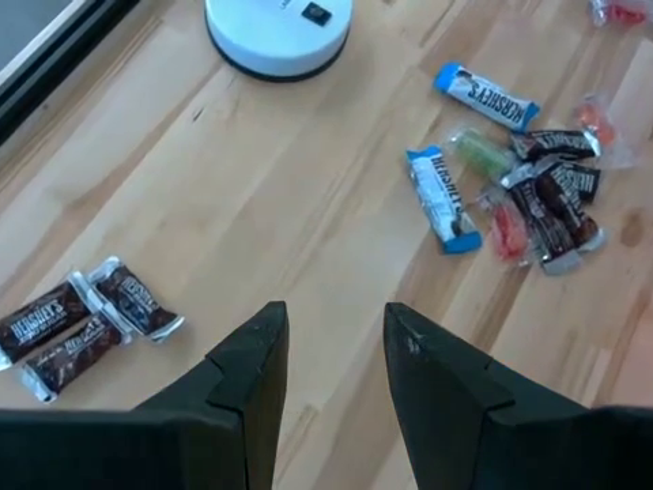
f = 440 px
Question: With the gripper opened to 50 millimeters, will the brown-wrapped candy at column 117, row 285 fit between the fingers? Reply YES or NO.
Answer: YES

Question: Which is at a greater distance from the camera, the blue wrapper at column 510, row 110 or the dark brown candy at column 55, row 368? Reply in plain English.
Answer: The blue wrapper, I'd say.

Question: Determine the length of the brown-wrapped candy at column 117, row 285. Reply in plain English.
Answer: It measures roughly 75 millimeters.

Question: Width of the blue wrapper at column 510, row 110 greater than 40 millimeters? Reply YES or NO.
Answer: NO

Question: What's the camera depth reading for the brown-wrapped candy at column 117, row 285? Reply in plain English.
Answer: The brown-wrapped candy at column 117, row 285 sits about 319 millimeters away.

Question: how wide would u say the dark brown candy at column 55, row 368 is
Reply in plain English.
Answer: It's about 26 millimeters across.

Question: How long is the blue wrapper at column 510, row 110 physically? Reply in plain English.
Answer: Around 91 millimeters long.

